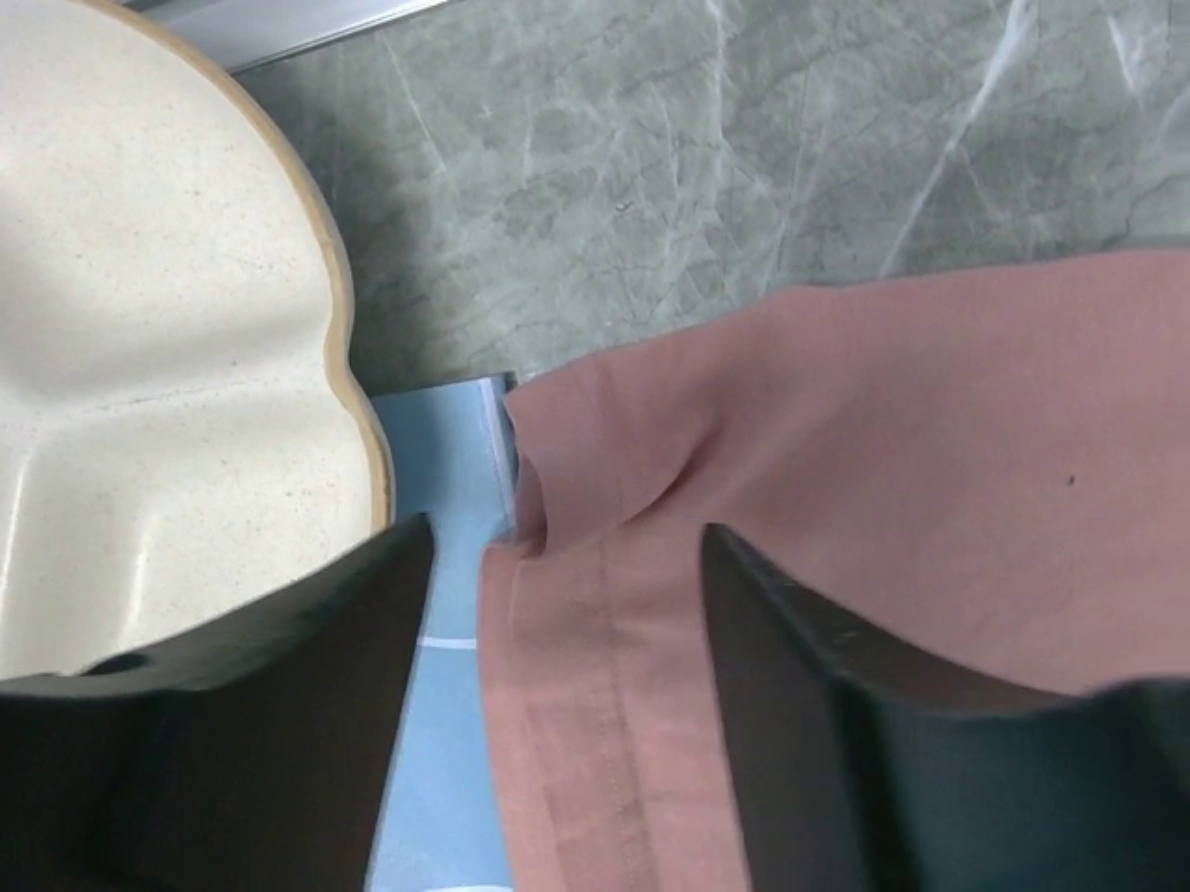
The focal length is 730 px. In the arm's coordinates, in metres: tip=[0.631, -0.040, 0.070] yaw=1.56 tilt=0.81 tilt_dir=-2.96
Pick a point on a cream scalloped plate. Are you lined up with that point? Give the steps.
Cream scalloped plate: at (196, 454)
Going straight down, the gripper lands at: (606, 500)
Error right in the image ≈ -0.109 m
Error up in the image ≈ 0.011 m
Image right, in the arm's axes = (cos(yaw), sin(yaw)) = (cos(1.56), sin(1.56)) = (0.011, 1.000)
Image up, in the arm's axes = (-sin(yaw), cos(yaw)) = (-1.000, 0.011)
Move = error right × image right + error up × image up = -0.109 × (0.011, 1.000) + 0.011 × (-1.000, 0.011) = (-0.012, -0.109) m
New position = tip + move = (0.631, -0.040) + (-0.012, -0.109) = (0.619, -0.149) m
Length of the move = √((-0.012)² + (-0.109)²) = 0.110 m
Lined up (within 0.02 m)? 0.110 ≥ 0.02, so no
